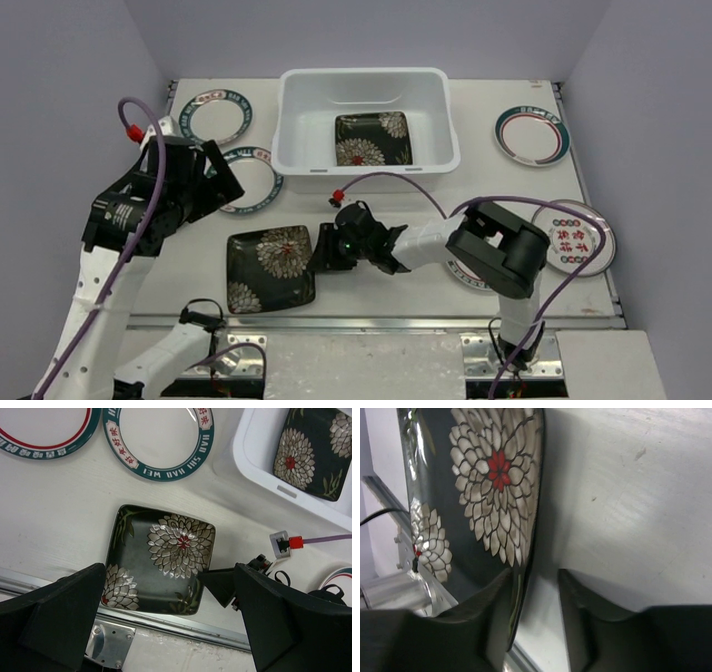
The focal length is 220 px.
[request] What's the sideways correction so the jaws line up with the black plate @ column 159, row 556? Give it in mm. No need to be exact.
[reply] 27 left
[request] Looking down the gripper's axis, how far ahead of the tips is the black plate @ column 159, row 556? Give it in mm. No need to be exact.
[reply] 155
